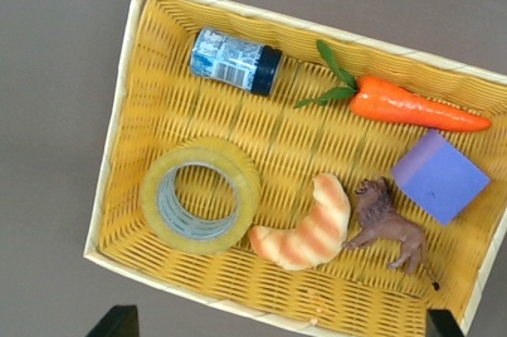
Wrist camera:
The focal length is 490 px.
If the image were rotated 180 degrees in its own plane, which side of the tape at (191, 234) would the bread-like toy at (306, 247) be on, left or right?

left

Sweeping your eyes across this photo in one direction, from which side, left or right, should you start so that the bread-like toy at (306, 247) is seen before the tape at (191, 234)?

right

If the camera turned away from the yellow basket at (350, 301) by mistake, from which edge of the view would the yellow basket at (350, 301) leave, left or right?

right

